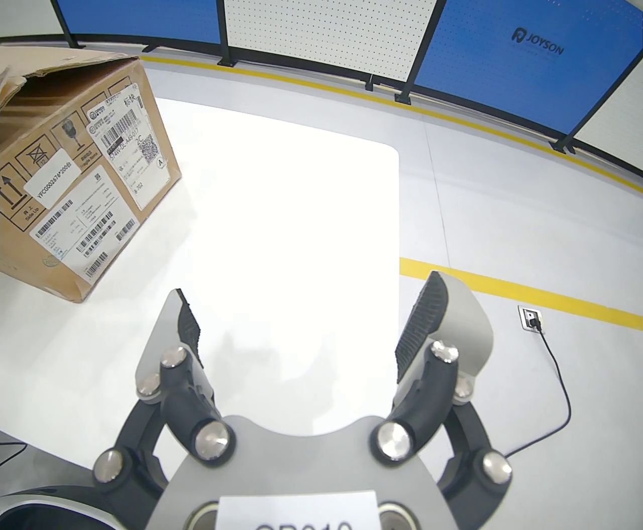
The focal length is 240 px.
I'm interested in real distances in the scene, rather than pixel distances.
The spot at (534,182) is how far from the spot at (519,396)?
58.7 inches
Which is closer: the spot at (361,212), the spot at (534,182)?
the spot at (361,212)
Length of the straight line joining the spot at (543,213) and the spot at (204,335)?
78.1 inches
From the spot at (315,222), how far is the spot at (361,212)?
3.2 inches
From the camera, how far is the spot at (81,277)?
9.8 inches
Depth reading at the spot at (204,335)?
10.6 inches
